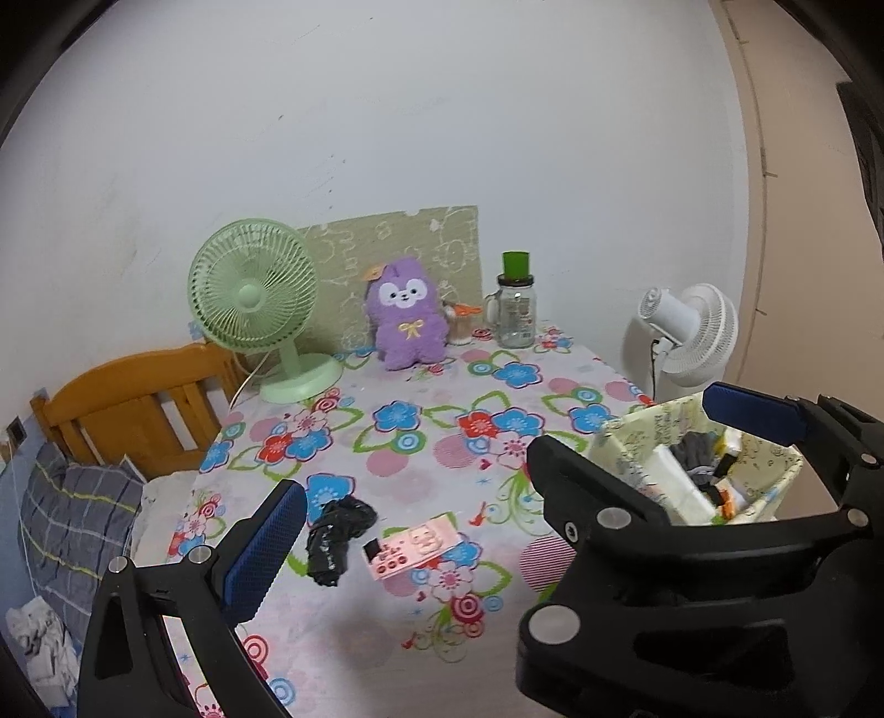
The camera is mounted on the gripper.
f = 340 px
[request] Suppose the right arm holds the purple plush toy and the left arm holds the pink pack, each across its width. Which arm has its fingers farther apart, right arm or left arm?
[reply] Right arm.
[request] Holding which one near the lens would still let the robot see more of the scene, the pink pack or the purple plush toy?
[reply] The pink pack.
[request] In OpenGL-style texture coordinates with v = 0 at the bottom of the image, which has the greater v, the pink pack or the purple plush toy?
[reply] The purple plush toy.
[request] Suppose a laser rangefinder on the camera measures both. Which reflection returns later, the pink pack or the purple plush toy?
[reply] The purple plush toy.
